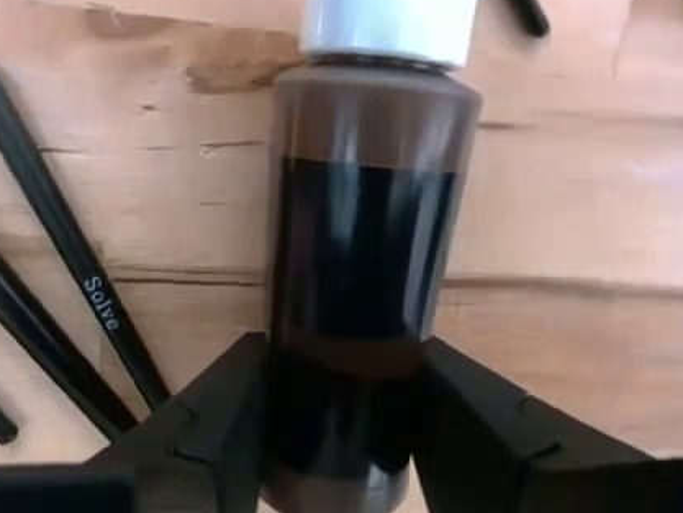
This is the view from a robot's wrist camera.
**how far is the point at column 603, row 5 from the point at column 567, row 197 in real life**
Straight line: 39mm.

**Say the depth of the point at column 597, row 20.**
Its depth is about 113mm.

**100mm — is the point at column 316, row 18 closer than that to the camera? Reply YES or NO.**
YES

**Which is closer to where the photo was taken from, the point at column 380, row 153 or the point at column 54, row 84?**
Going with the point at column 380, row 153.

